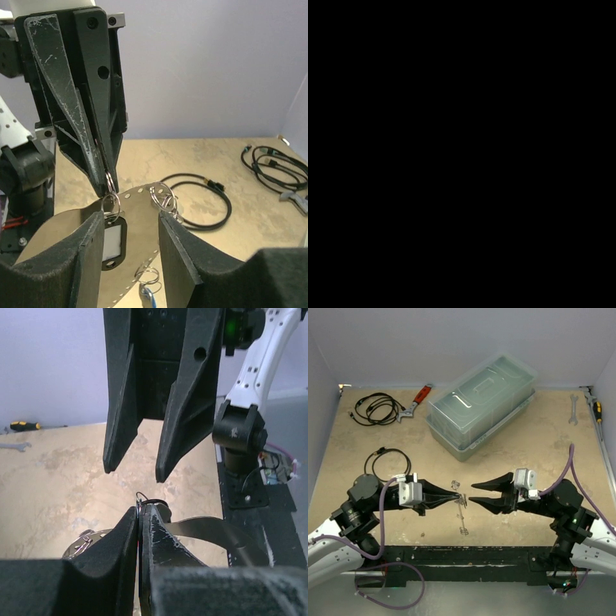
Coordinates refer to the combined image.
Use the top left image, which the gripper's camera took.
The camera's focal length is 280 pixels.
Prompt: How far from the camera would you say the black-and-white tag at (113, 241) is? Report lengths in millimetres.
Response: ~173 mm.

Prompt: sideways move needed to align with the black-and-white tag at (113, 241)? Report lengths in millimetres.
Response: Left 12 mm.

